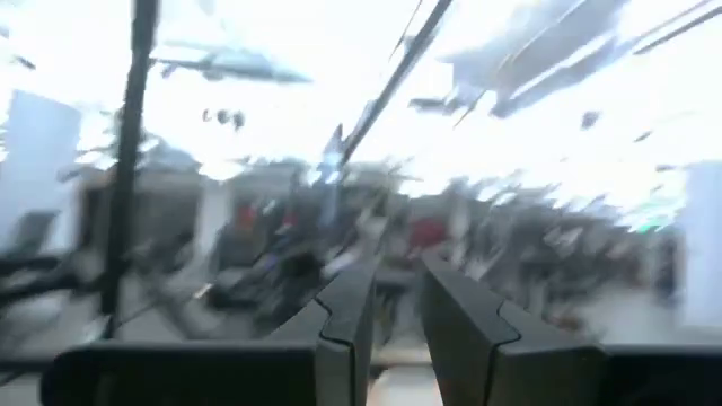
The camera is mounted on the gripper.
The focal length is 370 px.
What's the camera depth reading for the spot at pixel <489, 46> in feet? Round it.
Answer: It's about 11 ft away.
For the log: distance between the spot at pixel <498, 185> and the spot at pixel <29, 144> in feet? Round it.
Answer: Roughly 14 ft in a straight line.
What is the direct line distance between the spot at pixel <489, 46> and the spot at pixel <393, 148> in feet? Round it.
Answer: My estimate is 4 ft.
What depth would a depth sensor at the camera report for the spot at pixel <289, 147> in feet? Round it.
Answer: Somewhere near 12 ft.
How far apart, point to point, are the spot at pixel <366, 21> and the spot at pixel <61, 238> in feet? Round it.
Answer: Best guess: 11 ft.
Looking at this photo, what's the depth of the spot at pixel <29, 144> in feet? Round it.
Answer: I'd say 10 ft.
